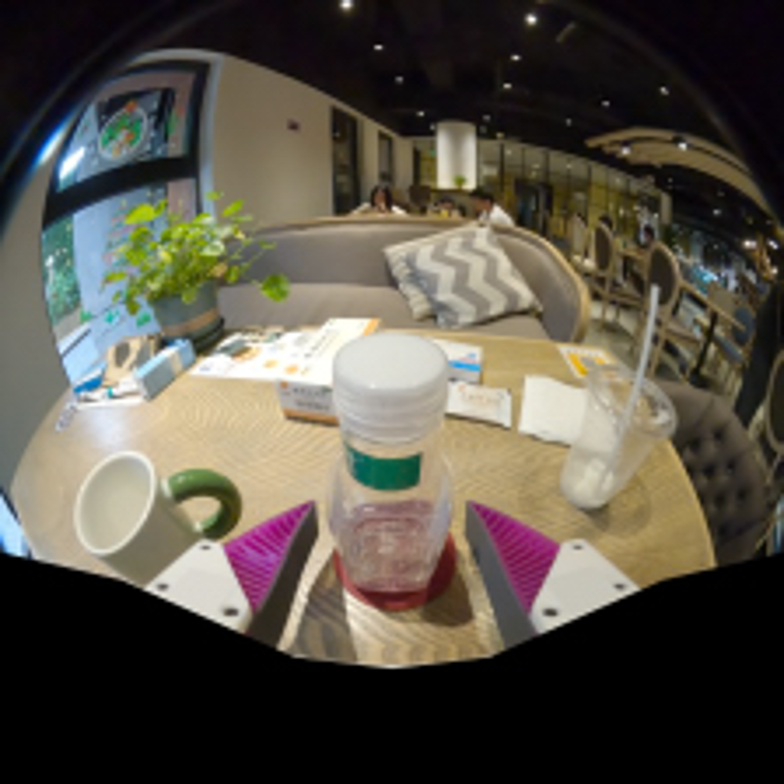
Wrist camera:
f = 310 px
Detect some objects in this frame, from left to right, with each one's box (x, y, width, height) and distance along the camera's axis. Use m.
1. green potted plant: [102, 200, 185, 150]; 0.345 m
2. blue white tissue box: [133, 340, 63, 59]; 0.366 m
3. gray sofa: [217, 217, 371, 126]; 1.352 m
4. small cardboard box: [276, 318, 106, 106]; 0.301 m
5. clear plastic bottle: [329, 332, 123, 260]; 0.120 m
6. red coaster: [332, 532, 123, 80]; 0.191 m
7. gray zigzag pillow: [406, 228, 136, 101]; 1.030 m
8. small cardboard box: [430, 340, 53, 45]; 0.380 m
9. white paper packet: [448, 382, 63, 45]; 0.346 m
10. white napkin: [518, 374, 70, 70]; 0.329 m
11. clear plastic cup: [560, 364, 116, 147]; 0.194 m

